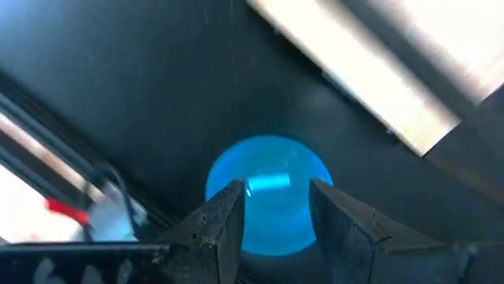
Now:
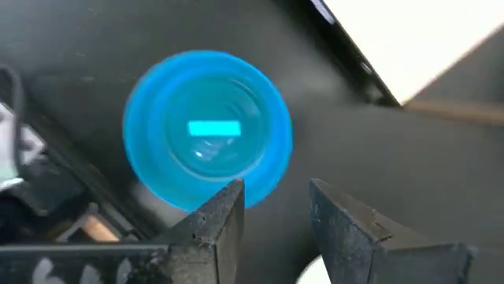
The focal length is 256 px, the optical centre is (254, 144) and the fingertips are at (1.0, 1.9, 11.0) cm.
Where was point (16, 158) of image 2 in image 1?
[132, 222]
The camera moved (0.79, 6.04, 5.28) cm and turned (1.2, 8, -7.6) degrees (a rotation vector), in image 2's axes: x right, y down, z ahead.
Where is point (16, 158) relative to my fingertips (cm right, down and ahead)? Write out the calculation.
Same point in image 1: (132, 222)
Lens distortion: small
With the camera's turn undone = (132, 222) rotated by (-1.2, -8, 7.6) degrees = (73, 214)
Disparity in x = 73 - 16 = 57 px
Pixels from centre = 73 - 254 = -181 px
Depth = (focal length * move right - pixels from centre * move ahead) / disparity = (256 * 0.79 - (-181) * 5.28) / 57 = (202.24 - (-955.68)) / 57 = 1157.92 / 57 = 20.3 cm
Right of the camera ≈ -19.2 cm
Down from the camera ≈ 1.2 cm
Offset = (right, down, depth) - fingertips = (-19.2, 1.2, 20.3) - (1.0, 1.9, 11.0) = (-20.2, -0.7, 9.3) cm
Between the fingers? no
